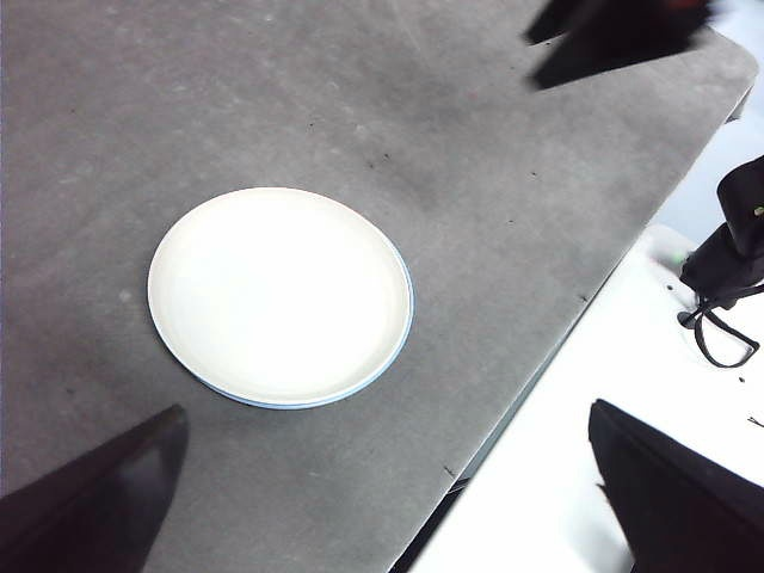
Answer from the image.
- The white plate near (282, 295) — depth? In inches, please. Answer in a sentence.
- The distance from the camera to the white plate near (282, 295) is 18.0 in.
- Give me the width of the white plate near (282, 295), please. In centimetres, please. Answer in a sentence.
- The real width of the white plate near (282, 295) is roughly 21.4 cm.
